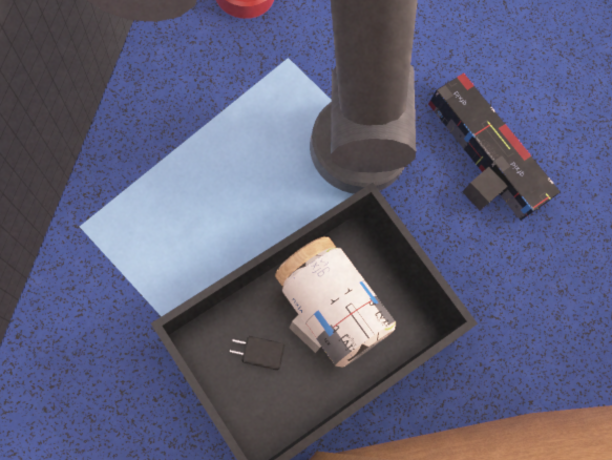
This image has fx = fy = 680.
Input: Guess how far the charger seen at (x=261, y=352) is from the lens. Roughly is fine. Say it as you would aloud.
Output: seventy-nine centimetres
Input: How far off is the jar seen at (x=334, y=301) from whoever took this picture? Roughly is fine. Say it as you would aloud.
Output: seventy-one centimetres
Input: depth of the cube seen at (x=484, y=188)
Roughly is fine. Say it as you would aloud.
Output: eighty-six centimetres
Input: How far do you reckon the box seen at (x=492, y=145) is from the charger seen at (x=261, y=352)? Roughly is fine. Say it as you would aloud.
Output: thirty-nine centimetres
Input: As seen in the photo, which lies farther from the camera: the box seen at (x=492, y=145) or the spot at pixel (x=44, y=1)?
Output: the spot at pixel (x=44, y=1)
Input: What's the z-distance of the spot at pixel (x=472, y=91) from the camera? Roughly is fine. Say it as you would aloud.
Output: eighty-nine centimetres
